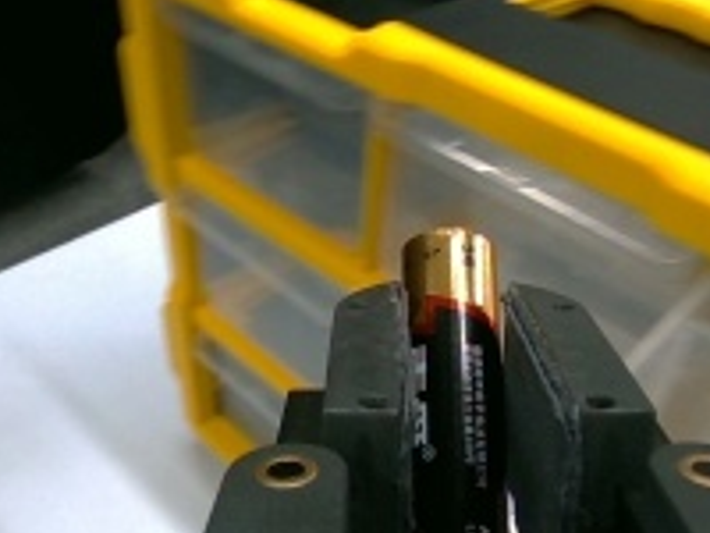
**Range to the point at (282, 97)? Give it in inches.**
12.0

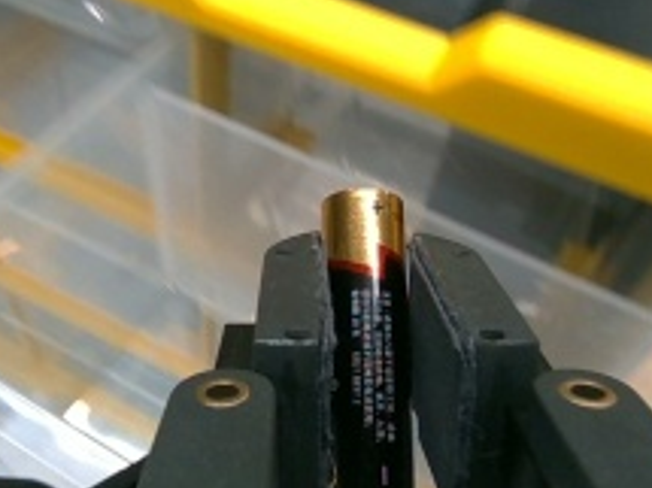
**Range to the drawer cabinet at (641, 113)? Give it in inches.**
4.6

